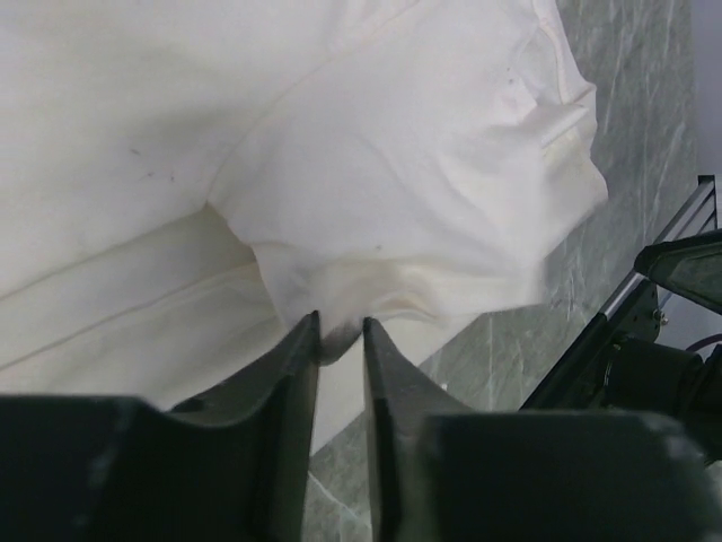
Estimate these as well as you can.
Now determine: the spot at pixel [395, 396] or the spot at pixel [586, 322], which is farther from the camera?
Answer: The spot at pixel [586, 322]
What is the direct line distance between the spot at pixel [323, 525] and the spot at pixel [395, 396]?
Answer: 7.2 inches
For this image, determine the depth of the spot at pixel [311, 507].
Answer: 8.7 inches
